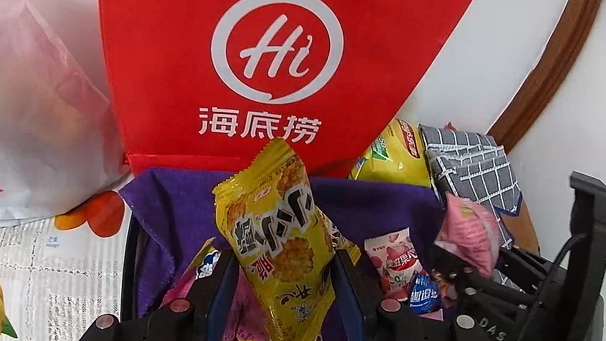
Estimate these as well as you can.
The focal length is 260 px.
[request] To put the purple cloth located at (172, 202) where the yellow snack packet located at (268, 217) is, should it go right or left in the photo?
[reply] Right
[request] The purple cloth located at (172, 202) doesn't move, so does the yellow snack packet located at (268, 217) have to travel farther from the camera or closer to the camera to get to it?
[reply] Farther
[request] Is the yellow snack packet located at (268, 217) over 8 cm across?
[reply] Nope
[request] Is the red bag located at (252, 20) supposed to come closer to the camera or go farther from the camera to get to the purple cloth located at (172, 202)?
[reply] Farther
[request] Image-space vertical direction needed to move the red bag located at (252, 20) onto the yellow snack packet located at (268, 217): up or down?
[reply] Down
[request] Which is it in the photo: is the red bag located at (252, 20) up or down from the purple cloth located at (172, 202)?
[reply] Up
